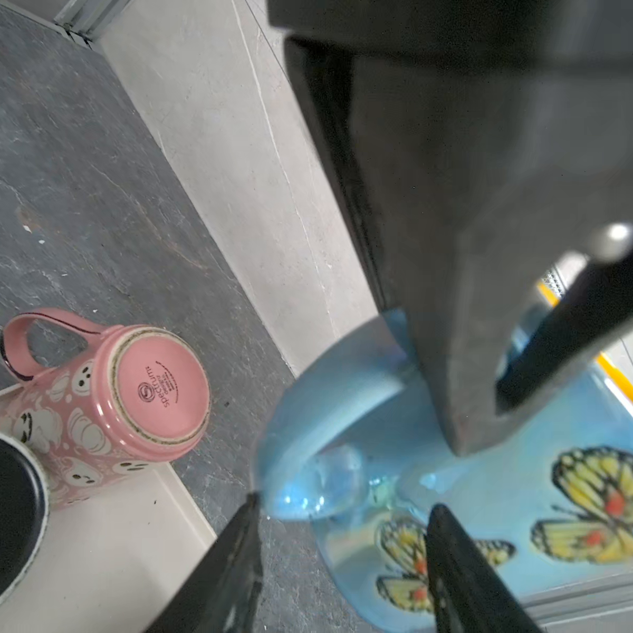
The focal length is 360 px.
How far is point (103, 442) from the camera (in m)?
0.198
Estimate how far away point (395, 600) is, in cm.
11.4
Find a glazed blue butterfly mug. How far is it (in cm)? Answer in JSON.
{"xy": [591, 489], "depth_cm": 8.3}
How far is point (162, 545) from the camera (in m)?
0.304
